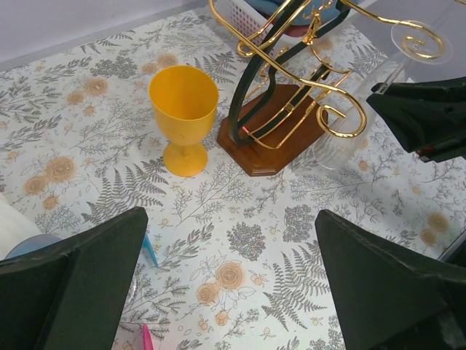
[request] the yellow goblet, width
(in mm)
[reply] About 72 millimeters
[request] Depth reading at the yellow goblet? (in mm)
[reply] About 381 millimeters
